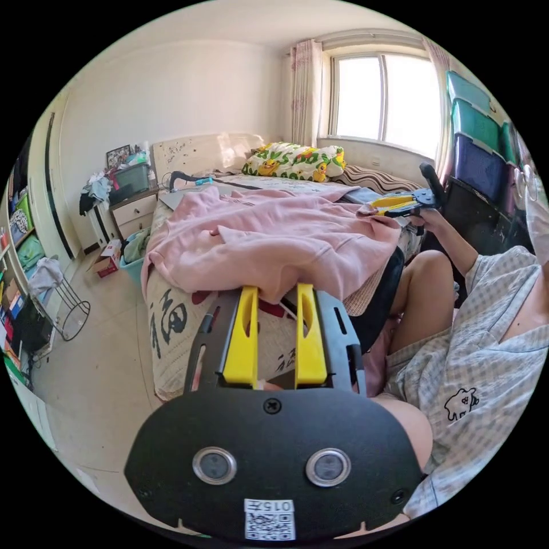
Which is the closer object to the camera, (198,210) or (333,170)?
(198,210)

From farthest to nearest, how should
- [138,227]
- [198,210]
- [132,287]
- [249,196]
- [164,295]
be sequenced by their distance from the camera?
1. [138,227]
2. [132,287]
3. [249,196]
4. [198,210]
5. [164,295]

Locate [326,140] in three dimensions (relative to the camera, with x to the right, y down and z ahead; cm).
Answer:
(82.0, -225.6, 194.9)

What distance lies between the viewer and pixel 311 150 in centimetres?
161.3

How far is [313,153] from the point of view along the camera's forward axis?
1544 millimetres

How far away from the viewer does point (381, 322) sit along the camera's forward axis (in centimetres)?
29.7

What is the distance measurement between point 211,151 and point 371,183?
8.060ft

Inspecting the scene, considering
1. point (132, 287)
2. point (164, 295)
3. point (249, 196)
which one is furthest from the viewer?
point (132, 287)

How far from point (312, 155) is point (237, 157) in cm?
153.0

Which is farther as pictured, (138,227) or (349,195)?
(138,227)

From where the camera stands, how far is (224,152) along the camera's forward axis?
2157 millimetres

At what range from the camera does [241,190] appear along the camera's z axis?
1.043 meters

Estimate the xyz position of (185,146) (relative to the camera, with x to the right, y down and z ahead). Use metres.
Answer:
(-1.420, -2.079, 1.751)

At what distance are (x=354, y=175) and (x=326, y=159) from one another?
1.344 ft

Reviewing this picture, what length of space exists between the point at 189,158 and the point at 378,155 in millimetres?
2792

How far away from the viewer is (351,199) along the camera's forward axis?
83.0cm

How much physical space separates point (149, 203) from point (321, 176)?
2.105 metres

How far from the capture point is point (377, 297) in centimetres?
33.3

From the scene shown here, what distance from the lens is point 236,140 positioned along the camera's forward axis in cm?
215.5

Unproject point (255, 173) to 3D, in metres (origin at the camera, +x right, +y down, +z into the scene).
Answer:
(-0.265, -1.418, 1.874)

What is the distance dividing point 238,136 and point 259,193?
2.518m

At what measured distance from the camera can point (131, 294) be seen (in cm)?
103.5

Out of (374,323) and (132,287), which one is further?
(132,287)
